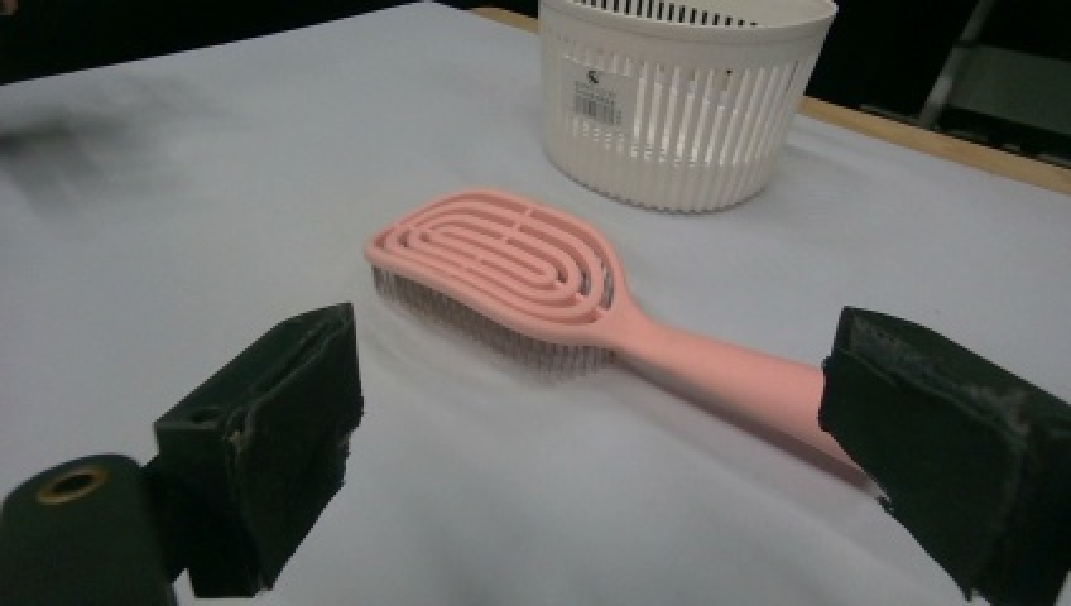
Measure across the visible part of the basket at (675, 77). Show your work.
Real size ≈ 13.7 cm
Edges: (544, 106), (796, 106)
Apparent size = 796 − 544 = 252 px
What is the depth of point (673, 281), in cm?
26.7
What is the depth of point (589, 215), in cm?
31.0
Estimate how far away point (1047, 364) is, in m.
0.229
